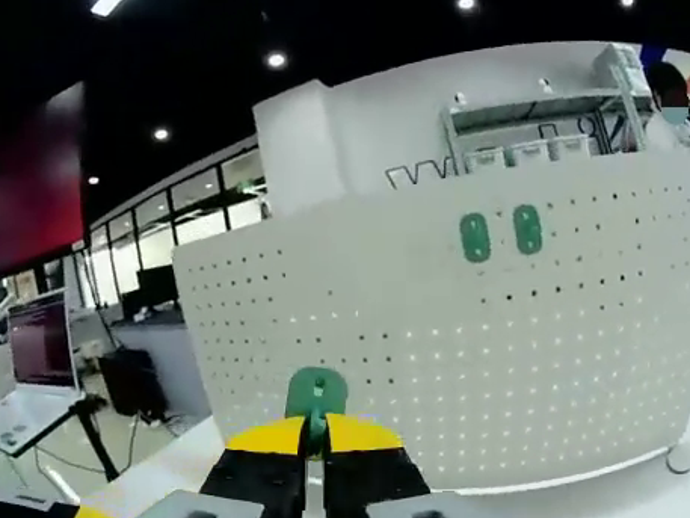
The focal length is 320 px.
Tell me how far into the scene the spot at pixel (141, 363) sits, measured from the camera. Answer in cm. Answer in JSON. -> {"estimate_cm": 205.2}
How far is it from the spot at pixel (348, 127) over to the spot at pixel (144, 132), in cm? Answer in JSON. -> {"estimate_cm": 259.7}
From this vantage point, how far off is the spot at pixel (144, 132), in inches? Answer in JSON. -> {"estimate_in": 126.6}
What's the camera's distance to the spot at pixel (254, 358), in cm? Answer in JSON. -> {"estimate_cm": 38.8}
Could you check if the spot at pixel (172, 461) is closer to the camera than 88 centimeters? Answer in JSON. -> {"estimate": true}
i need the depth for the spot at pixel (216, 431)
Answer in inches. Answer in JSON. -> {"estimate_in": 21.8}
